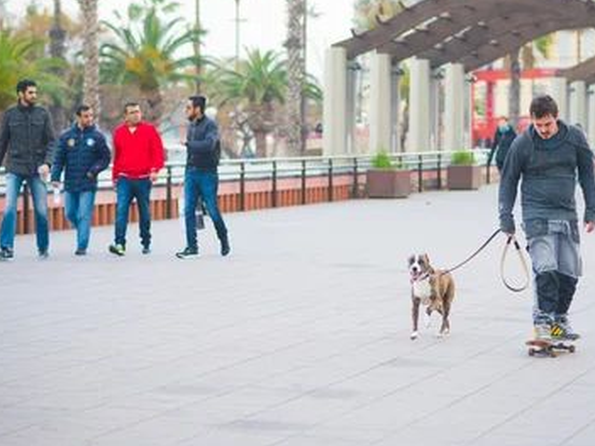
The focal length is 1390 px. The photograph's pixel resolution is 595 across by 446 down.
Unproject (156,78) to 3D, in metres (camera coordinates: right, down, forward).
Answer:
(-5.67, -5.81, 56.36)

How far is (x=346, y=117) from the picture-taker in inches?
1330

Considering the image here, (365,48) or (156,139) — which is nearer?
(156,139)

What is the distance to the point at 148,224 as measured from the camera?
53.6 feet

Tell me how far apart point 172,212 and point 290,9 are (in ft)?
67.7

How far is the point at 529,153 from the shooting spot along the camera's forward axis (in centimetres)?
893

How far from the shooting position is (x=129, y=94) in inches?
2857

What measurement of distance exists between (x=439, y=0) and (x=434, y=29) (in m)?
2.36

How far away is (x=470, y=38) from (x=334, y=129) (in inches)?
197

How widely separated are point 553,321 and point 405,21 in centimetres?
2377

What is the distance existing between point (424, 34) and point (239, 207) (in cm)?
1052

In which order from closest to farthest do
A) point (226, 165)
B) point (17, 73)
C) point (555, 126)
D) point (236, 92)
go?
point (555, 126) → point (226, 165) → point (17, 73) → point (236, 92)

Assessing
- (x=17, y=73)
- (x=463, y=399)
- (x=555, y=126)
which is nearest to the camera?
(x=463, y=399)

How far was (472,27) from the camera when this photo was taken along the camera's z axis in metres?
35.4

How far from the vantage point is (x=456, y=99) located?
125 feet

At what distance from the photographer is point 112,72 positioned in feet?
184

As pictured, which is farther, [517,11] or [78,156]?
[517,11]

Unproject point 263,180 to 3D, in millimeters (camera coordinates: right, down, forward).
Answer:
(-637, -798, 26281)

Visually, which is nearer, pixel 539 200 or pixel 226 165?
pixel 539 200

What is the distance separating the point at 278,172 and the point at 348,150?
7199mm

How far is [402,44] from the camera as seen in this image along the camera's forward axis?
33923mm

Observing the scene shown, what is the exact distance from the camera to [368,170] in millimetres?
30065

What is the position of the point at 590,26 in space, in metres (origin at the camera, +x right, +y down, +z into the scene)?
(6.61, -4.43, 31.07)
